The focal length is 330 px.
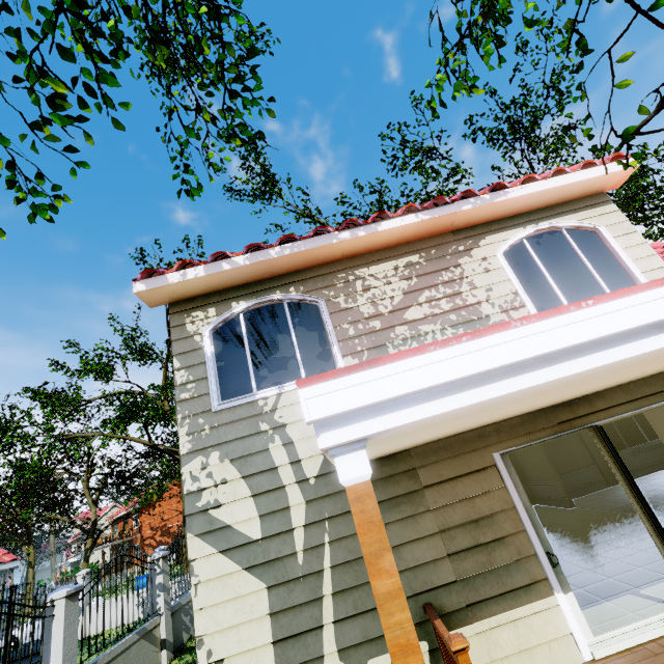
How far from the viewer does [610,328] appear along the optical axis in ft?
5.29

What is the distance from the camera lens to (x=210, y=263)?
559cm

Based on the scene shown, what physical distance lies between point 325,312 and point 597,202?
5.32 m

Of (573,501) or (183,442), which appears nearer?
(183,442)

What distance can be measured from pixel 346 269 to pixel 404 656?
16.2 feet

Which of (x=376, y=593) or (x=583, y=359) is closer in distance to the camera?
(x=376, y=593)

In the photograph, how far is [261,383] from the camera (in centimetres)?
494

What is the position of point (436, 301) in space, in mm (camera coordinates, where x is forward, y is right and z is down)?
(5320, 1671, -490)

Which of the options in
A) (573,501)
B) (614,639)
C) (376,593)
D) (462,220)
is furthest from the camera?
(573,501)

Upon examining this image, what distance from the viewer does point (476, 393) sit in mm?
1611

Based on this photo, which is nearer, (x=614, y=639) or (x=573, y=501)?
(x=614, y=639)

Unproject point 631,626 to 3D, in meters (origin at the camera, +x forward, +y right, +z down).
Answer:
(3.66, 3.30, 3.24)

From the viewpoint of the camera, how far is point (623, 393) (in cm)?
459

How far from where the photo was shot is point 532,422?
4488mm

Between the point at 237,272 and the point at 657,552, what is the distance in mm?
8087

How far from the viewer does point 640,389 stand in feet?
15.1

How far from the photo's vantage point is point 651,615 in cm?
389

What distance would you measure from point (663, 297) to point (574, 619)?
3973mm

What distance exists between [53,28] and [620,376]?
5.03 meters

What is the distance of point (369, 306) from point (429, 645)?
421 centimetres

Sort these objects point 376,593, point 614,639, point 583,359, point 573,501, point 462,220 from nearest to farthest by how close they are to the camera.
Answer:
point 376,593 < point 583,359 < point 614,639 < point 462,220 < point 573,501

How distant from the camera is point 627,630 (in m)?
3.64

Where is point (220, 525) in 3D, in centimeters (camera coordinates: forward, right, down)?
(415, -139, 242)
